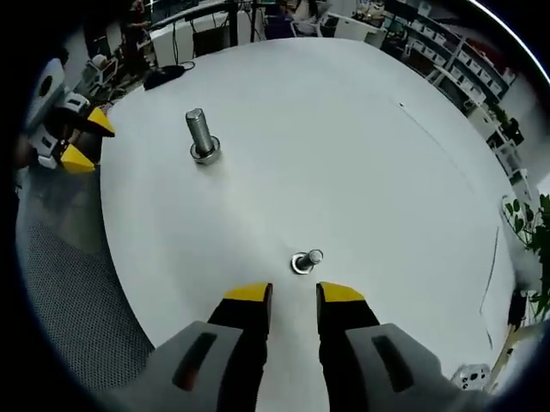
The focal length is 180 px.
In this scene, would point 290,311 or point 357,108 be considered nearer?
point 290,311

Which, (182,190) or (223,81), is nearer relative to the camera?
(182,190)

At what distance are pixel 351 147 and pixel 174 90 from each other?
0.366m

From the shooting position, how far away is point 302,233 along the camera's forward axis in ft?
0.577

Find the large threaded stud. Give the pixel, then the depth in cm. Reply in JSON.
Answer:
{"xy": [201, 136], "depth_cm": 16.3}

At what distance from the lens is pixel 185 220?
170 mm

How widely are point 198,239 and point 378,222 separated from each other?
19.5 centimetres

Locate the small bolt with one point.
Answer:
(306,261)

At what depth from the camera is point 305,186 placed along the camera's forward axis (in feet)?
0.649

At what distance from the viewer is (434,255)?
0.575 ft

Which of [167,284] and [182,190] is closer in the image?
[167,284]

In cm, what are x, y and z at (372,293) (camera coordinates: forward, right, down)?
(15.4, 8.9, 9.1)

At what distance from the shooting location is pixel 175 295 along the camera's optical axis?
13.8cm

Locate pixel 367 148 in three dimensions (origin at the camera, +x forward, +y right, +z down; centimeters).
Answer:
(23.4, 11.9, -8.2)

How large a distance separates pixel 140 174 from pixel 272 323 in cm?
24.3

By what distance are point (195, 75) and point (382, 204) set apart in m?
0.458

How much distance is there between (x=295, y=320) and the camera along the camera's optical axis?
0.141m

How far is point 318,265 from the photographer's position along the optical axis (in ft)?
0.537

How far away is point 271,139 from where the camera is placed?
0.730 ft
